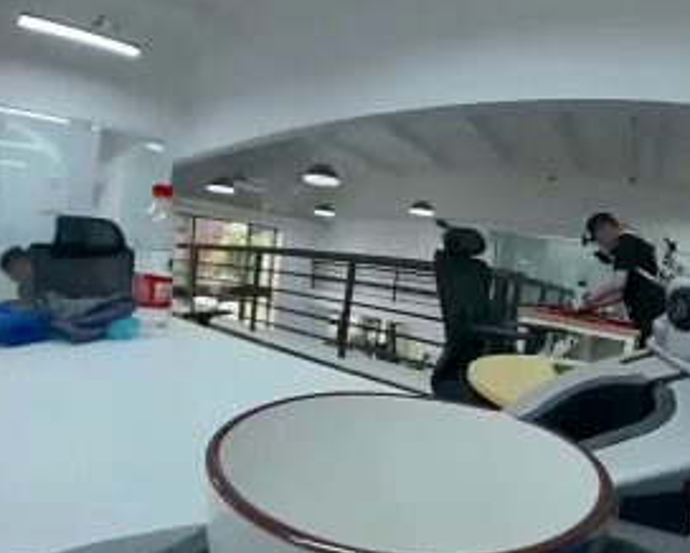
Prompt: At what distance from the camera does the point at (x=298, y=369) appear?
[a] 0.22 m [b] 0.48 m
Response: [b]

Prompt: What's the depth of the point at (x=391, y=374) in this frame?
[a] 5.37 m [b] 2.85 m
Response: [b]

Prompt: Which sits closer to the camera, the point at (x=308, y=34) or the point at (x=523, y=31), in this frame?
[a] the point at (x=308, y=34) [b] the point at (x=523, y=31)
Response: [b]

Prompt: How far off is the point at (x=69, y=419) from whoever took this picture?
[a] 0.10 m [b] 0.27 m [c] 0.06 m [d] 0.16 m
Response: [b]

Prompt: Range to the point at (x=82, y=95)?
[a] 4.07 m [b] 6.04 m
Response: [a]

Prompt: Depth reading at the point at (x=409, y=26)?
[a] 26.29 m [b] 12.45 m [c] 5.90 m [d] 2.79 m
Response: [d]

